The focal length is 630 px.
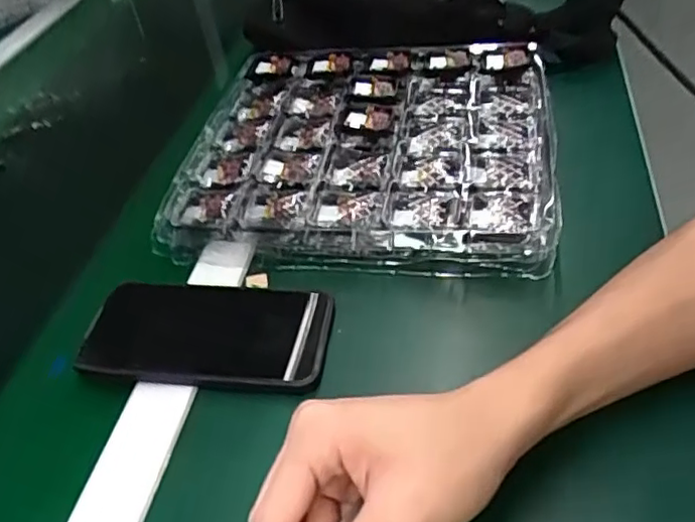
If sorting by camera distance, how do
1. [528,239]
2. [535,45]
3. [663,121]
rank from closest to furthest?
1. [528,239]
2. [535,45]
3. [663,121]

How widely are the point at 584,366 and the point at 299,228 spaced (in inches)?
8.56

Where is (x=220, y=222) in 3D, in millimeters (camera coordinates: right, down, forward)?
(-94, -28, 465)

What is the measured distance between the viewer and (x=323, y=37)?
0.68 m

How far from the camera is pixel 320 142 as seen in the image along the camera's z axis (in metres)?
0.52

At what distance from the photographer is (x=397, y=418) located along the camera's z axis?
0.950ft

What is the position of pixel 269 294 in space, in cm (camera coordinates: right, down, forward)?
(-5.3, 2.3, 43.2)

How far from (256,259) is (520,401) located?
0.23m

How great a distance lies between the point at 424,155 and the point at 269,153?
129mm

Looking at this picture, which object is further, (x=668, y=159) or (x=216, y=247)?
(x=668, y=159)

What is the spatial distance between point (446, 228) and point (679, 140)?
45.0 cm

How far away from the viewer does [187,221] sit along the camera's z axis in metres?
0.47

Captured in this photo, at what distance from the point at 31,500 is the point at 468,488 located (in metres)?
0.41

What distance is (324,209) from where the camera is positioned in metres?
0.46

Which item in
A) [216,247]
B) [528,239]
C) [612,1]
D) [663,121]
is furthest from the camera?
[663,121]

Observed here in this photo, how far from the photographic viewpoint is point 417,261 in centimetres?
43.2

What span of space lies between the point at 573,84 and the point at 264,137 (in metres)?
0.29

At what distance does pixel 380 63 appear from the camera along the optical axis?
1.886 ft

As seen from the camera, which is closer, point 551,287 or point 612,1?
point 551,287

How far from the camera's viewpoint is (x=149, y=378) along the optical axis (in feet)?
1.32

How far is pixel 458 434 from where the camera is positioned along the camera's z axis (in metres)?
0.28

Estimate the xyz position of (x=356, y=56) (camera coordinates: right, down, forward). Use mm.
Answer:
(8, -189, 585)
